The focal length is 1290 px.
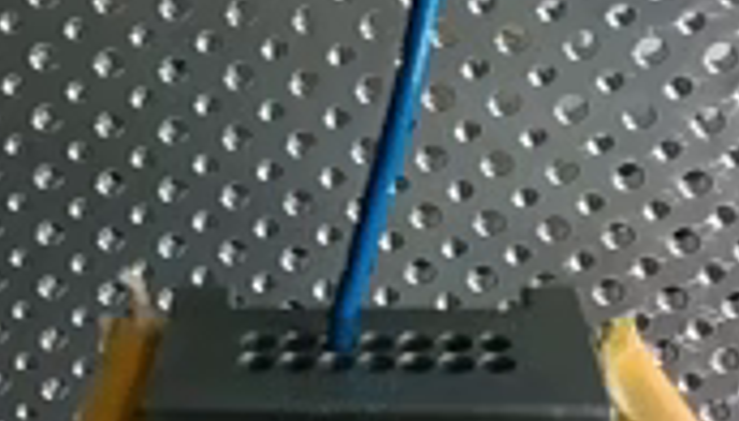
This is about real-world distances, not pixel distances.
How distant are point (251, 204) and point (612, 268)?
11.5 centimetres

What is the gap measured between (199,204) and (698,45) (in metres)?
0.159

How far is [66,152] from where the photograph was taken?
40.4 centimetres

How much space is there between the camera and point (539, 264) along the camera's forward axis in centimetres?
40.9

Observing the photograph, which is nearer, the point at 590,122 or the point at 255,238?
the point at 590,122

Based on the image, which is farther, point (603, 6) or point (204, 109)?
point (204, 109)

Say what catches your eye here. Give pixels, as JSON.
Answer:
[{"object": "blue cable", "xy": [418, 19]}, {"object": "dark multi-hole connector", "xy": [375, 410]}]

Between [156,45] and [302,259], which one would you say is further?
[302,259]

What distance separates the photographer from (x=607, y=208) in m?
0.398

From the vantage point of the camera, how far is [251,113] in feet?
1.291

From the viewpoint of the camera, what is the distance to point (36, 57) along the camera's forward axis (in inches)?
15.48

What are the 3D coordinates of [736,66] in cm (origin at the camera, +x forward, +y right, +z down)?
(37.6, 10.7, -4.2)

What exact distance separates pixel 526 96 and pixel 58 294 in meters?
0.169

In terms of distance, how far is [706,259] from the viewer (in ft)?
1.322

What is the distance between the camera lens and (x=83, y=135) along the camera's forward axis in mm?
401

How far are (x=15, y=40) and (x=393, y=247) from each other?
0.133 metres

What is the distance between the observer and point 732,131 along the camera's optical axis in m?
0.385

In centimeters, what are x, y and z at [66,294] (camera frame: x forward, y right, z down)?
(42.6, -10.0, 2.8)
